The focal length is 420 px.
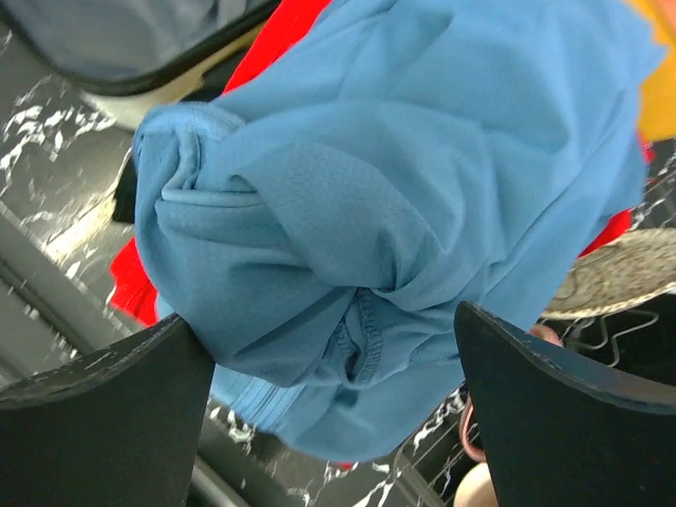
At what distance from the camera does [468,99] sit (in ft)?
0.564

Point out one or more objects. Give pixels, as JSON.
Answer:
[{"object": "blue garment", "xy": [423, 180]}]

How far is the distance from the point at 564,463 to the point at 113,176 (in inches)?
16.79

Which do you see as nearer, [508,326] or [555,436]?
[555,436]

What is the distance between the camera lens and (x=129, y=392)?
79mm

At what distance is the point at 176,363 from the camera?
106 millimetres

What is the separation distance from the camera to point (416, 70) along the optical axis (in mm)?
181

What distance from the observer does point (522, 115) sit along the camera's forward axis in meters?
0.170

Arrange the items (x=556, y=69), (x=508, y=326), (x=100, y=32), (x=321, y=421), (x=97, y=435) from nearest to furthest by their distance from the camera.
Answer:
(x=97, y=435)
(x=508, y=326)
(x=556, y=69)
(x=321, y=421)
(x=100, y=32)

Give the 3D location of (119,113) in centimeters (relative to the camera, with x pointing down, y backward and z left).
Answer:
(-12.1, -34.2, 18.5)

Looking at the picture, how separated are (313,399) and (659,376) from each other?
34.1 centimetres

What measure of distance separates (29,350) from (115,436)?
38.2 cm

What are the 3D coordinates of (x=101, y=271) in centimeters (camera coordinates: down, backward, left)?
(1.3, -38.8, 22.7)

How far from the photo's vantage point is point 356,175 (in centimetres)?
13.0

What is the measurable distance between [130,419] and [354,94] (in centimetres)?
16.2

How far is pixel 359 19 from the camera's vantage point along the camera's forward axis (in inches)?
8.61

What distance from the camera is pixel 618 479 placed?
6.8 cm

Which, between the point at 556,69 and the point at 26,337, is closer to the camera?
the point at 556,69
